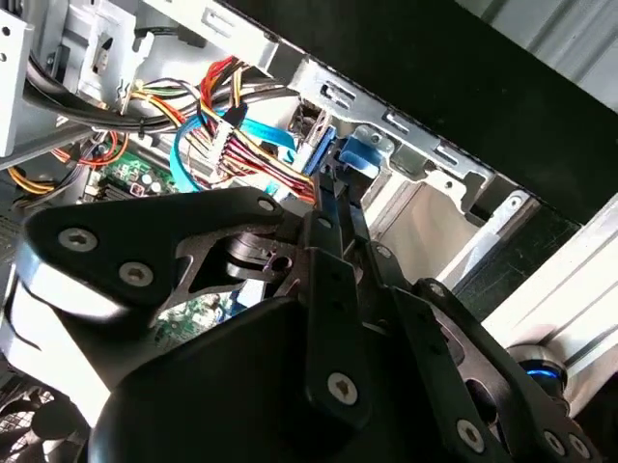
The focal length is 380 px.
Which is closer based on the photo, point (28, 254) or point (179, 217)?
point (28, 254)

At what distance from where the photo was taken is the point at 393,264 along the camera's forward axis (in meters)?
0.12

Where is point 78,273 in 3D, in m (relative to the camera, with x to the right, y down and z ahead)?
(-0.039, 0.008, 0.065)

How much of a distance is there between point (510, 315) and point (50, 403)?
1.436 feet

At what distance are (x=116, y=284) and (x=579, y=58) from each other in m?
0.33

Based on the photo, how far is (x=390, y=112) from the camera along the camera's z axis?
0.14 meters

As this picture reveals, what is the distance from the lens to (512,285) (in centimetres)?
15.6

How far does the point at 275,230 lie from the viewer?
0.11 m

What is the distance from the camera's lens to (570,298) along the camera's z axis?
355 mm

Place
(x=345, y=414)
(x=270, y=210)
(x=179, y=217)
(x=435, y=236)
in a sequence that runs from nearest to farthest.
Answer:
(x=345, y=414) < (x=179, y=217) < (x=270, y=210) < (x=435, y=236)

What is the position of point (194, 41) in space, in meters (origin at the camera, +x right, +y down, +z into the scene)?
(-0.084, -0.139, 0.281)

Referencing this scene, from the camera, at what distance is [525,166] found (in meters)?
0.13

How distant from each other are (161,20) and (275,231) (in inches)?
9.58

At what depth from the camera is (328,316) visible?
0.08 m

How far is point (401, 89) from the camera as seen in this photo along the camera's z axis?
12.6cm

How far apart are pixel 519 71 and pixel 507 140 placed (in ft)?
0.07

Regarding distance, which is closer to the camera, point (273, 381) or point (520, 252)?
point (273, 381)
